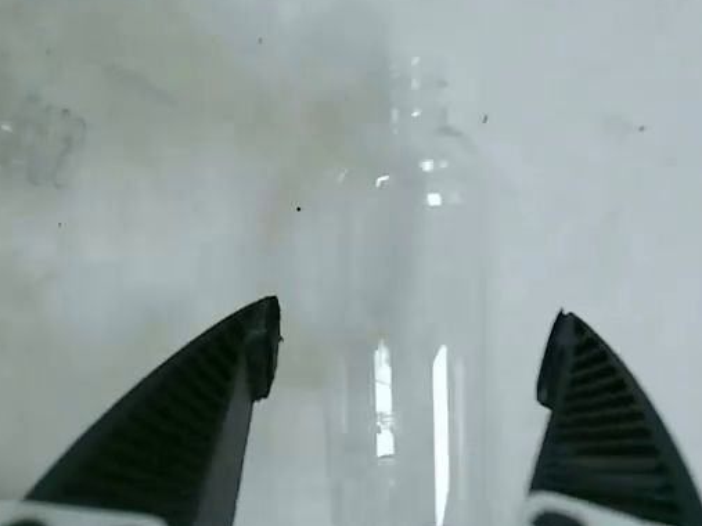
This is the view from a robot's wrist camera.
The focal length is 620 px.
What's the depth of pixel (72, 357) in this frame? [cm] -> ~18.4 centimetres
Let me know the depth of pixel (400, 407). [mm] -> ~195 millimetres
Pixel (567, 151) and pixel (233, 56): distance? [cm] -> ~9.1 centimetres
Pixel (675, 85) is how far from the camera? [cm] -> ~16.5 centimetres
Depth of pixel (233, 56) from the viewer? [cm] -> ~15.7 centimetres
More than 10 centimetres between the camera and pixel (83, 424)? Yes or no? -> yes
